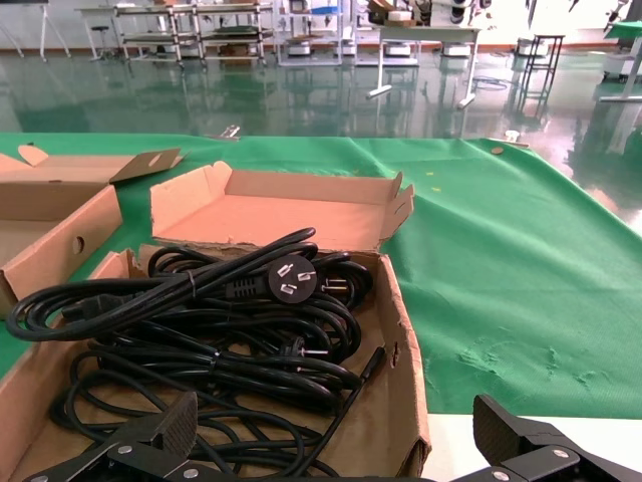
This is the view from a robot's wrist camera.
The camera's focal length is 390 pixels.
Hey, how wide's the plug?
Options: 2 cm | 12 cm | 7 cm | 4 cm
4 cm
